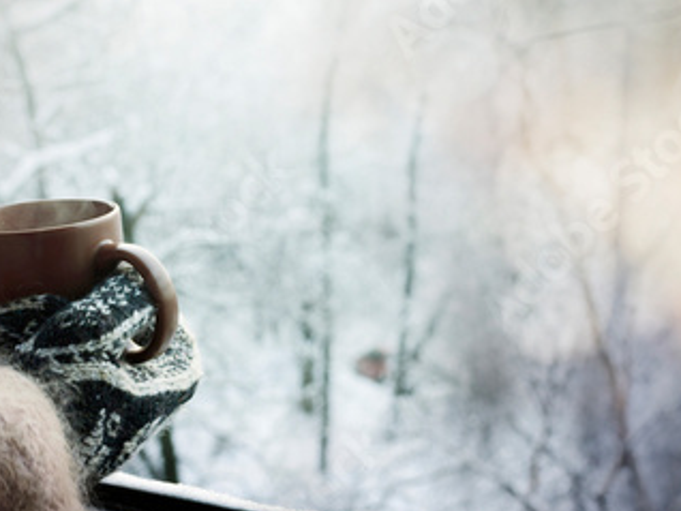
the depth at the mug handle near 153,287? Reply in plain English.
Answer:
The range from the camera to the mug handle near 153,287 is 0.534m.
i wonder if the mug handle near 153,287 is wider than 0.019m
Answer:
yes
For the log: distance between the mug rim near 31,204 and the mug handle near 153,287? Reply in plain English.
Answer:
The 3D distance between the mug rim near 31,204 and the mug handle near 153,287 comes to 0.110m.
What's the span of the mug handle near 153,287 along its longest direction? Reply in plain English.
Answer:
The span of the mug handle near 153,287 along its longest direction is 0.056m.
